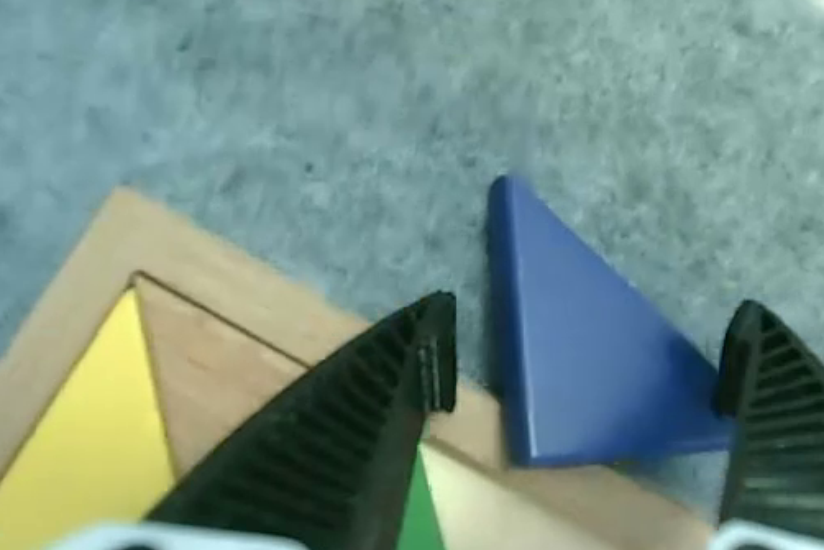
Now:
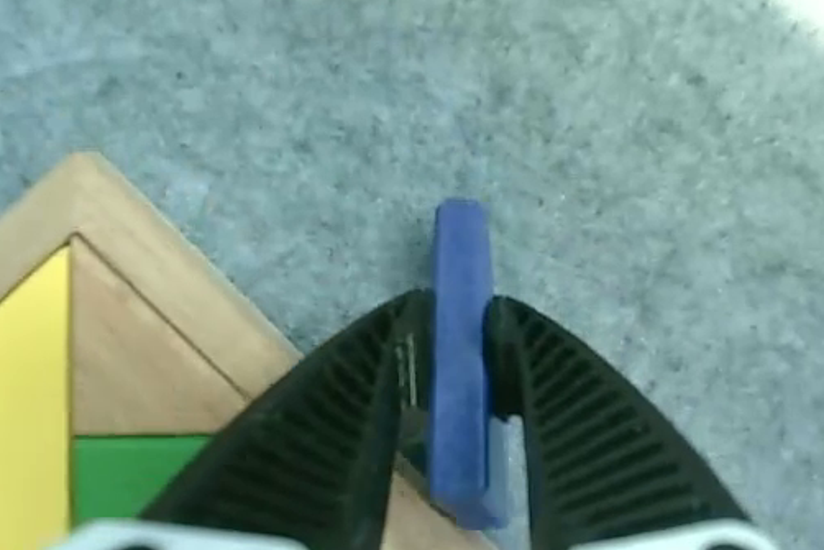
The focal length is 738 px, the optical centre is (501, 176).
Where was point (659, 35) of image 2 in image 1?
[796, 130]
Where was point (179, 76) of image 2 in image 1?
[309, 169]
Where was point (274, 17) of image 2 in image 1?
[410, 109]
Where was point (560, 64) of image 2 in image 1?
[697, 159]
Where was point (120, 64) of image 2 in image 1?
[249, 157]
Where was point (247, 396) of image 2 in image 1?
hidden
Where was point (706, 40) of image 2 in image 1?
out of view
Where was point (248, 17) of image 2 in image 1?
[384, 110]
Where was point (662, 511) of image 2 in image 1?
on the gripper
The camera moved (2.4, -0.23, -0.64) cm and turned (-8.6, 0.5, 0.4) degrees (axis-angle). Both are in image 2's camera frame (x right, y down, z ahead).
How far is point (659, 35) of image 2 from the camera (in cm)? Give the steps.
In image 1: (796, 130)
Lens distortion: small
Corrected for the turn = (796, 130) rotated by (8.6, -0.5, -0.4) degrees = (794, 15)
Shift in x = 794 - 659 = 135 px
Pixels from centre = 794 - 501 = 293 px
Depth = (focal length * move right - pixels from centre * move ahead) / shift = (738 * 2.4 - 293 * (-0.64)) / 135 = (1771.2 - (-187.52)) / 135 = 1958.72 / 135 = 14.5 cm
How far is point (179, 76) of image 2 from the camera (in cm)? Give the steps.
In image 1: (309, 169)
Lens distortion: small
Corrected for the turn = (309, 169) rotated by (8.6, -0.5, -0.4) degrees = (299, 58)
Shift in x = 299 - 179 = 120 px
Pixels from centre = 299 - 501 = -202 px
Depth = (focal length * move right - pixels from centre * move ahead) / shift = (738 * 2.4 - (-202) * (-0.64)) / 120 = (1771.2 - 129.28) / 120 = 1641.92 / 120 = 13.7 cm
